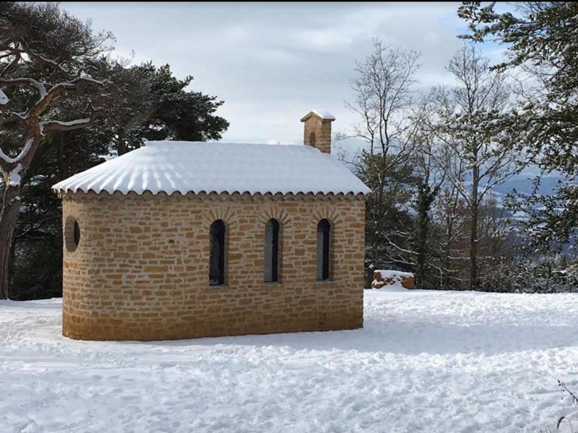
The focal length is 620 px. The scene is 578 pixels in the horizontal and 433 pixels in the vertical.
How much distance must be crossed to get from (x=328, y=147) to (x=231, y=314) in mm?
4466

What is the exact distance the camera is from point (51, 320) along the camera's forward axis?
13.7m

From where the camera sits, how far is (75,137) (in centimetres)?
2344

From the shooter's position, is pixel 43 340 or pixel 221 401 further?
pixel 43 340

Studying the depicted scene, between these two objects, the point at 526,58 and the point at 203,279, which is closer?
the point at 526,58

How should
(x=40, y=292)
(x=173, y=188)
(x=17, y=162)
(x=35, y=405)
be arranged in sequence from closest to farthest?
1. (x=35, y=405)
2. (x=173, y=188)
3. (x=17, y=162)
4. (x=40, y=292)

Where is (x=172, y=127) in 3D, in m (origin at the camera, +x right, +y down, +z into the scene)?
(-4.64, -3.54, 24.70)

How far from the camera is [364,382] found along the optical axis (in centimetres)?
858

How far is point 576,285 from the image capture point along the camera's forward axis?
23.0 metres

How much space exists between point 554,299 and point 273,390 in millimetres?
11022

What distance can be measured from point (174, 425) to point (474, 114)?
5415 millimetres

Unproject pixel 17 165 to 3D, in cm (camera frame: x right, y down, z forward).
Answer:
(-772, -145, 1764)

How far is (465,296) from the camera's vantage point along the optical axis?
56.9 ft

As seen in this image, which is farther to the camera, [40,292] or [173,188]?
[40,292]

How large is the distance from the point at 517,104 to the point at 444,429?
469 centimetres

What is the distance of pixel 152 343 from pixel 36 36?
31.7ft

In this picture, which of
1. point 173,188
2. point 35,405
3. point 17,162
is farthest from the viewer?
point 17,162

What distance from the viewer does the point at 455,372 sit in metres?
9.12

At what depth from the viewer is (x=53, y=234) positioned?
22957mm

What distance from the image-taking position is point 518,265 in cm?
2598

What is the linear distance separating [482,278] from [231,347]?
1708 cm

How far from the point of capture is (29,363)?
9.51 metres

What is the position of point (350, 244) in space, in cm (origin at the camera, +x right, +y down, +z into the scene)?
(125, 57, 1266)
